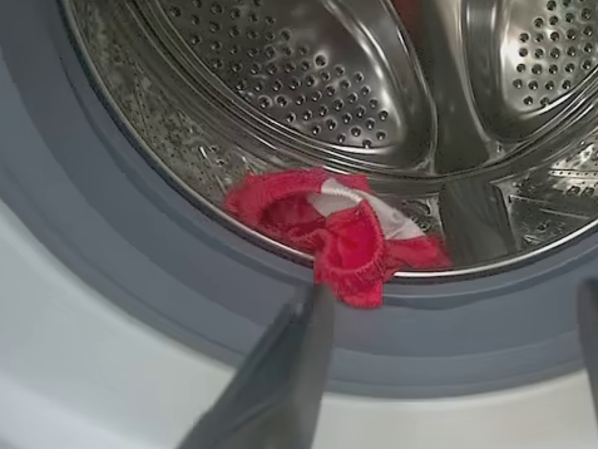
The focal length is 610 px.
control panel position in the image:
Not visible.
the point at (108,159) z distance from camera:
283 millimetres.
